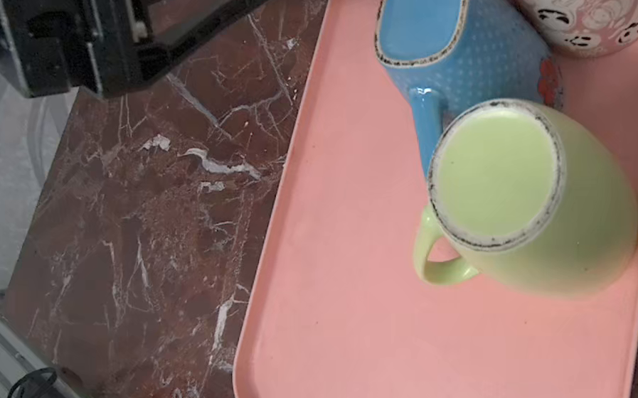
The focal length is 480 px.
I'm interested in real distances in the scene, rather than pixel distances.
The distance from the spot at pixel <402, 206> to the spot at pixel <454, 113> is 10.8 cm.
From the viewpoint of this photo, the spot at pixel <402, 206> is 32.6 cm away.
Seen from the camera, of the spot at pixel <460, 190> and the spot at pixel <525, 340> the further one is the spot at pixel <525, 340>.
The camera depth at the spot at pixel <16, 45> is 18.3 cm.
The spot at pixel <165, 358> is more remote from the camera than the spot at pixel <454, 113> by 24.3 cm.
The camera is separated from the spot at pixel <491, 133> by 17.8 cm.
